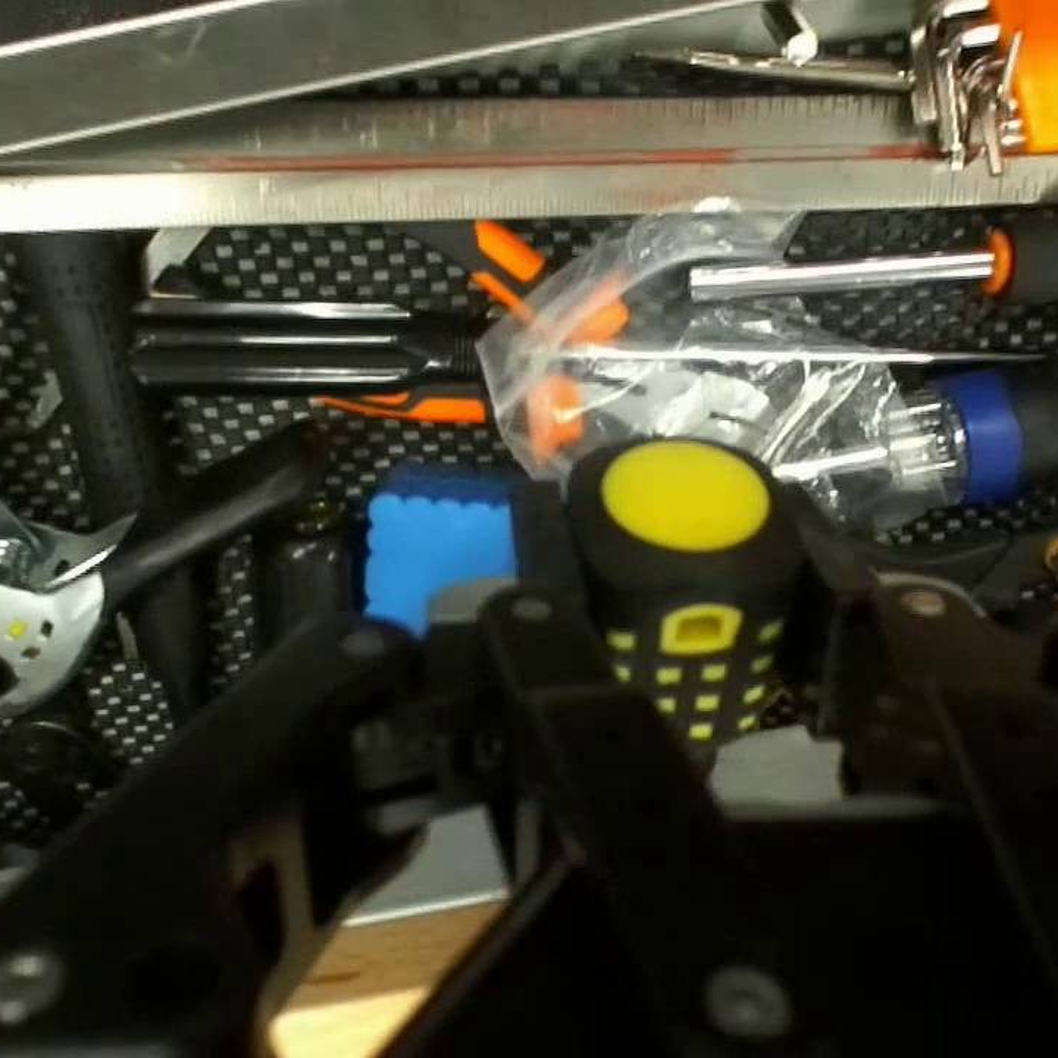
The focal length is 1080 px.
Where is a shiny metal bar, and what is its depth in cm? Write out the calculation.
Location: (719, 281)
Opposite edges: (689, 284), (994, 268)
Apparent size = sqrt((994 - 689)**2 + (284 - 268)**2) = 305 px
Actual size ~ 9.2 cm
Distance = focal length * actual size / apparent size = 1080 * 9.2 / 305 = 32.6 cm
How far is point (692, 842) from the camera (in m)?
0.080
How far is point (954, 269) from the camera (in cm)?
31.5
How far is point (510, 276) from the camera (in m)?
0.315
